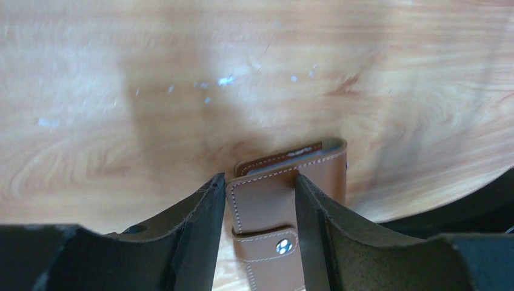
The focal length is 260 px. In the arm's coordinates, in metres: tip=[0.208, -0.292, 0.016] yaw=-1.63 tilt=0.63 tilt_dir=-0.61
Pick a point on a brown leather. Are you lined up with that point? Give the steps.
Brown leather: pixel (259, 192)
Going straight down, the gripper lands at: (259, 178)
Error right in the picture ~ -0.001 m
Error up in the picture ~ -0.007 m
Picture right, in the arm's axes = (cos(yaw), sin(yaw)) = (cos(-1.63), sin(-1.63)) = (-0.059, -0.998)
Picture up, in the arm's axes = (-sin(yaw), cos(yaw)) = (0.998, -0.059)
Move = error right * picture right + error up * picture up = -0.001 * (-0.059, -0.998) + (-0.007) * (0.998, -0.059) = (-0.007, 0.001) m
Goal = tip + move = (0.208, -0.292) + (-0.007, 0.001) = (0.201, -0.291) m
Length of the move = sqrt((-0.007)**2 + 0.001**2) = 0.007 m
Lined up (within 0.02 m)? 0.007 < 0.02, so yes
